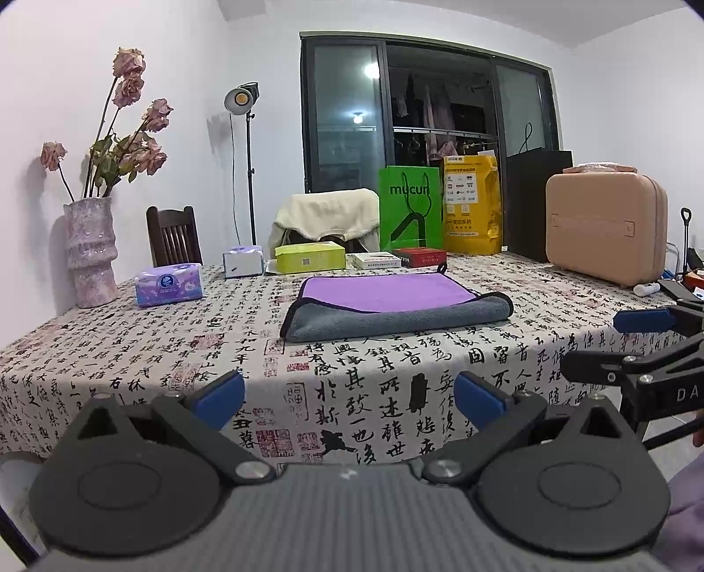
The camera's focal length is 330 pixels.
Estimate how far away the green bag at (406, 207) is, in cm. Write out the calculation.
Physical span ≈ 18.9 cm
Edges: (380, 208), (442, 206)
Span in the image = sqrt((442 - 380)^2 + (208 - 206)^2) = 62 px
Distance = focal length * physical span / span in the image = 330 * 18.9 / 62 = 100.6 cm
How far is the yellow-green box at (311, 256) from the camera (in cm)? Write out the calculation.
Physical span ≈ 17.0 cm
Edges: (276, 260), (345, 254)
Span in the image = sqrt((345 - 276)^2 + (260 - 254)^2) = 69 px
Distance = focal length * physical span / span in the image = 330 * 17.0 / 69 = 81.3 cm
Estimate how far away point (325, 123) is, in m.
2.27
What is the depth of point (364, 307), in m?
0.49
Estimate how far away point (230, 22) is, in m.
1.80
